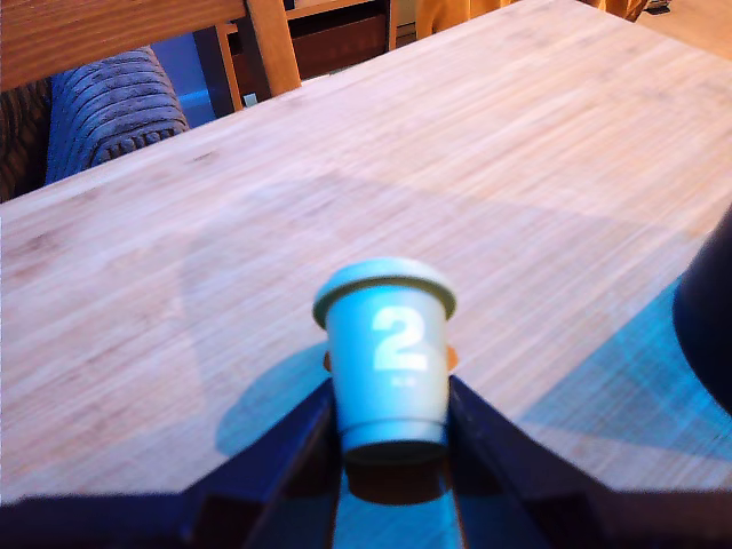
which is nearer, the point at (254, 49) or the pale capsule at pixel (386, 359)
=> the pale capsule at pixel (386, 359)
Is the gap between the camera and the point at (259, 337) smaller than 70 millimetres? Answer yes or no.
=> no
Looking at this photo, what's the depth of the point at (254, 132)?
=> roughly 217 millimetres
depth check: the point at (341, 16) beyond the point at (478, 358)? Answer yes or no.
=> yes
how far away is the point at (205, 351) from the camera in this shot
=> roughly 148 millimetres
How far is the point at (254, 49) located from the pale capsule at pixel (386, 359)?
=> roughly 349 millimetres
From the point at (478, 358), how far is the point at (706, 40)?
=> roughly 2124 millimetres
